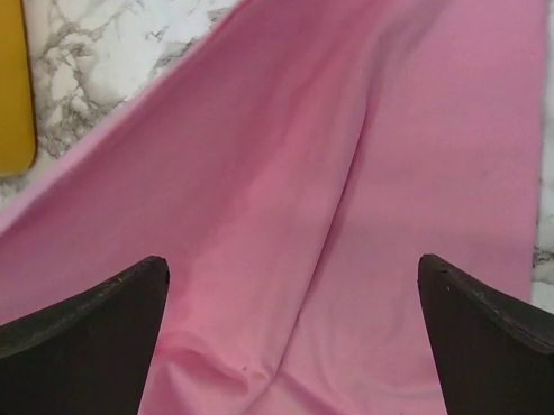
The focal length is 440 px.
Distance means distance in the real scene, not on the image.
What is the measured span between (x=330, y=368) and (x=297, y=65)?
0.706ft

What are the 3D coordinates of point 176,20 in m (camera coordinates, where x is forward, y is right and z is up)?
(0.394, -0.088, 0.165)

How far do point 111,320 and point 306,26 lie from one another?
0.235m

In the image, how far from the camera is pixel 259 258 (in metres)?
0.351

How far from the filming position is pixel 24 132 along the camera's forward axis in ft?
1.802

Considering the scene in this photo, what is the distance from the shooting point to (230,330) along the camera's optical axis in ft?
1.237

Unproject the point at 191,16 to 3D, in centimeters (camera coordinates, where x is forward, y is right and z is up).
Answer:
(38.2, -7.3, 16.4)

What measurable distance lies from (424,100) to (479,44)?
43 millimetres

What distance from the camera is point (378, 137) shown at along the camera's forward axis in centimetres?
28.3

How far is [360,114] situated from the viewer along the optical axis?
28.8 cm

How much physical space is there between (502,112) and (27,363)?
24.3 centimetres

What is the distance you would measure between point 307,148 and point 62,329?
0.786 ft

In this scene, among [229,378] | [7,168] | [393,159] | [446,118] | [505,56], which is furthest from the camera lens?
[7,168]

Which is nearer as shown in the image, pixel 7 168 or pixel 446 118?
pixel 446 118

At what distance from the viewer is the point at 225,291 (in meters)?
0.375

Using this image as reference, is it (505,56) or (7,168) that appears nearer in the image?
(505,56)

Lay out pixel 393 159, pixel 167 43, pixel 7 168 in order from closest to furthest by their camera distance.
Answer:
pixel 393 159 → pixel 167 43 → pixel 7 168

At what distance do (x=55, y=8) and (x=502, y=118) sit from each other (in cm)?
50.5

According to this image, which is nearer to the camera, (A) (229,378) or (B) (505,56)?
(B) (505,56)

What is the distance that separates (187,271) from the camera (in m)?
0.383

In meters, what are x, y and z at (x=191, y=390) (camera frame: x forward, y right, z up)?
(0.352, -0.067, -0.145)

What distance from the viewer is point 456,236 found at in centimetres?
25.5

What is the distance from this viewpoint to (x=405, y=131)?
0.271 meters
